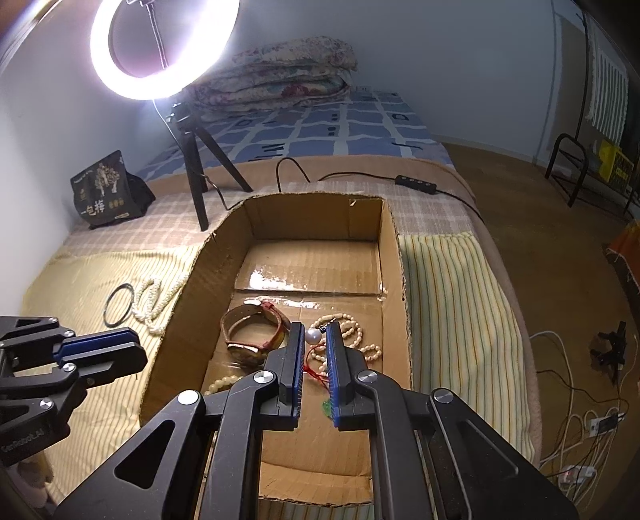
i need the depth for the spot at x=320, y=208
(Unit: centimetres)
26.4 cm
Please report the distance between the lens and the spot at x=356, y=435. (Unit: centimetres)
14.9 cm
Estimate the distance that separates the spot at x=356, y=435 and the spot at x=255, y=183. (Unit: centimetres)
41.2 cm
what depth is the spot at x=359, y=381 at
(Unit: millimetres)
77 mm
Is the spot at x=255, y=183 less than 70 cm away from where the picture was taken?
yes
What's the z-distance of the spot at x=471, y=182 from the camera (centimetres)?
98.1 cm
